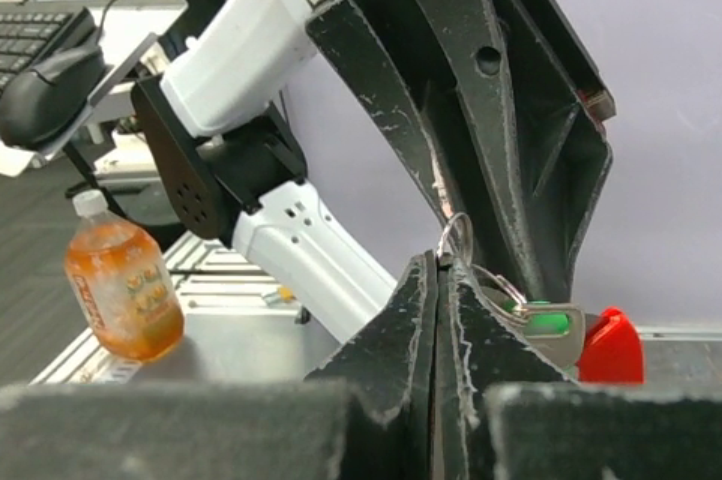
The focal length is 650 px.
Tell me how far into the scene the orange bottle sits, measured from the camera. Write numbers in words.
sixty-nine centimetres

Does a 5 centimetres opening suffice to grasp the orange bottle across its width?
no

Can you estimate how long the orange bottle is? Write numbers in words.
twenty-one centimetres

